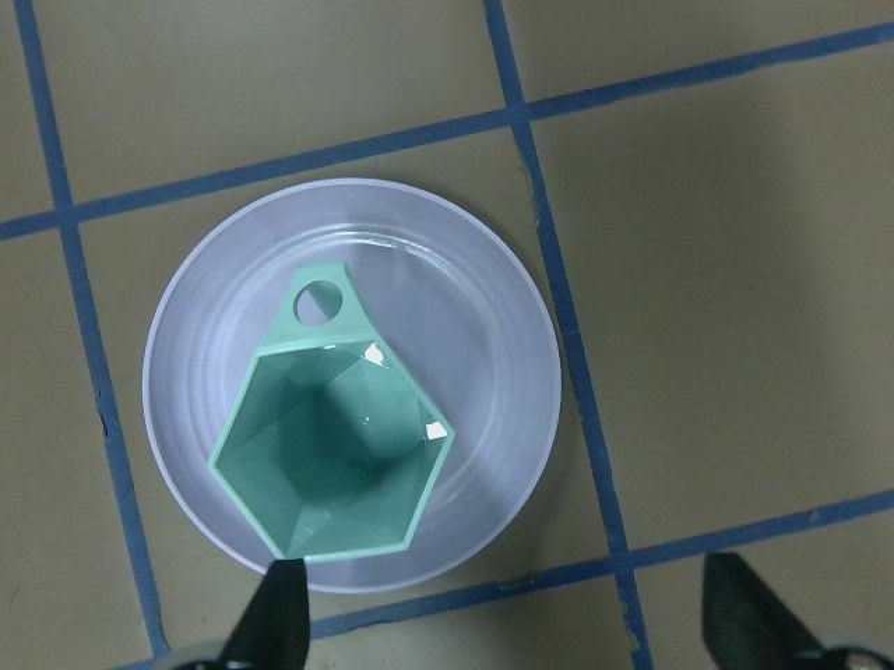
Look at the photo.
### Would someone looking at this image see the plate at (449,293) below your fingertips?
No.

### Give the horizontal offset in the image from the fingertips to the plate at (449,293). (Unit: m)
Close to 0.015 m left.

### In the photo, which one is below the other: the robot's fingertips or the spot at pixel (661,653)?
In the photo, the spot at pixel (661,653) is below the robot's fingertips.

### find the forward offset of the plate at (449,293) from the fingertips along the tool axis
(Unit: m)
0.174 m ahead.

